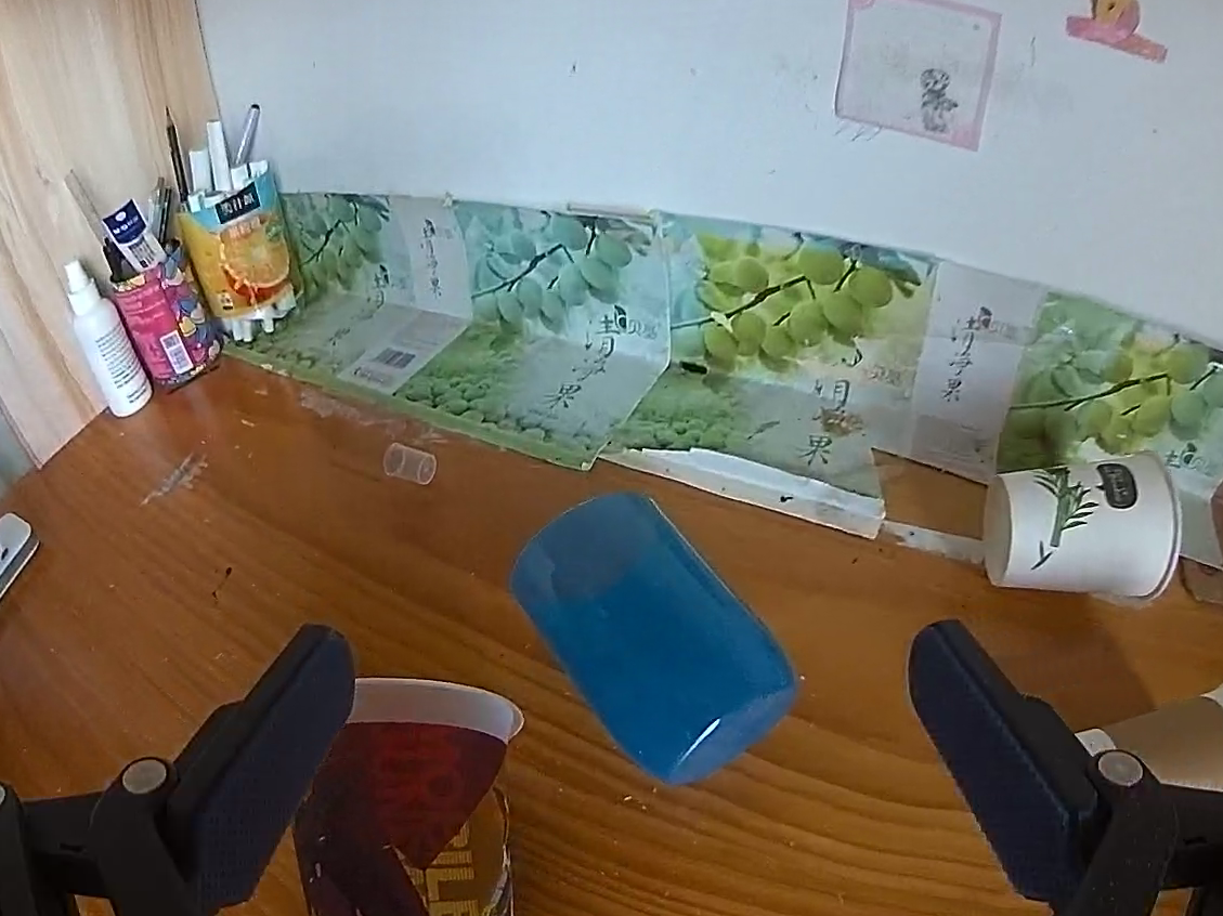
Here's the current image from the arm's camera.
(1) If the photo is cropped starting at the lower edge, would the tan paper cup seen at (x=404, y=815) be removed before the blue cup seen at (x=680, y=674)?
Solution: yes
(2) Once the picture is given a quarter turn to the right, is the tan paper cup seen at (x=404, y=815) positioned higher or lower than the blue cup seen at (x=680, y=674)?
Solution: higher
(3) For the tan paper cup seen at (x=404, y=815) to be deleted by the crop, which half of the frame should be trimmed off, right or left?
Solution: left
